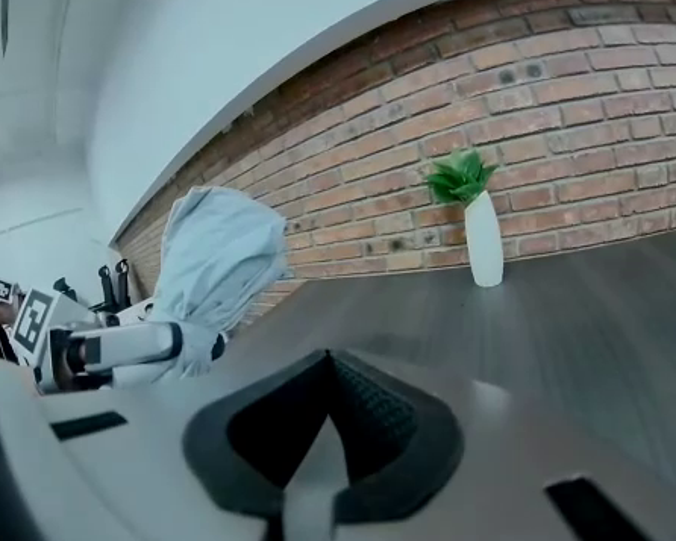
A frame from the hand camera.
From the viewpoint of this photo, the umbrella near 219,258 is sixteen centimetres away.
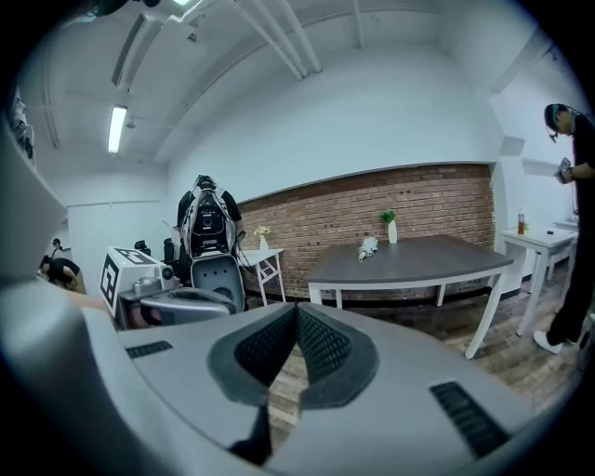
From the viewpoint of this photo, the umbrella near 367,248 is ninety-three centimetres away.
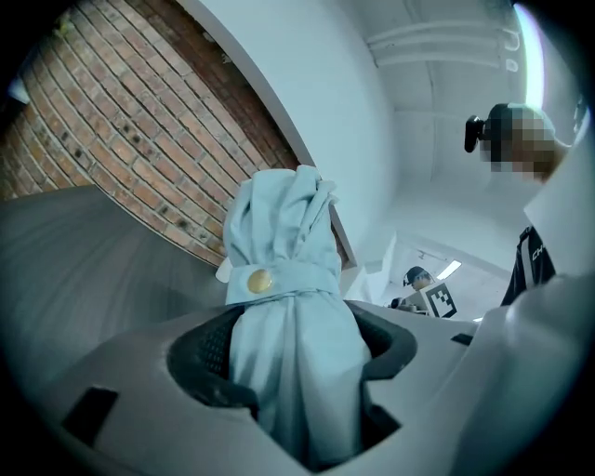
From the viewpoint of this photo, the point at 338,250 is one hundred thirty-eight centimetres away.
